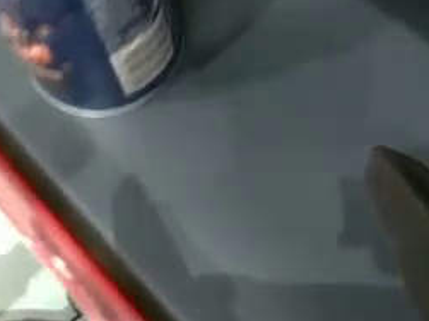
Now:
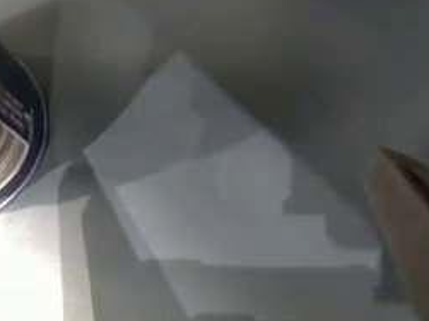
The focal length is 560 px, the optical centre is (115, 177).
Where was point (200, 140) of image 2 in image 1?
[318, 41]
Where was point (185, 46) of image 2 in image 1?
out of view
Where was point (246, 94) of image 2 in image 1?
[357, 2]
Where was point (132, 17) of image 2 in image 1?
out of view
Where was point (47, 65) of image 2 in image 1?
out of view
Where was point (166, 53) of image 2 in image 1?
out of view
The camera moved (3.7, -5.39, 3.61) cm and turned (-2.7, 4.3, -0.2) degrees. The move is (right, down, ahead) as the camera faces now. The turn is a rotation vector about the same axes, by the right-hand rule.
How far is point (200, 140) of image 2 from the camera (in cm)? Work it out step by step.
Match in image 1: (318, 41)
Lens distortion: small
Corrected for the turn = (318, 41) rotated by (2.7, -4.3, 0.2) degrees = (274, 17)
Shift in y = 17 − 140 = -123 px
Pixels from centre = 17 − 177 = -160 px
Depth = (focal length × move down − pixels from centre × move ahead) / shift = (560 × (-5.39) − (-160) × 3.61) / (-123) = (-3018.4 − (-577.6)) / (-123) = -2440.8 / (-123) = 19.8 cm
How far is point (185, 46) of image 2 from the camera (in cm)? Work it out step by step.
Match in image 1: out of view, so can't triangulate
Depth by eye ≈ 20.4 cm
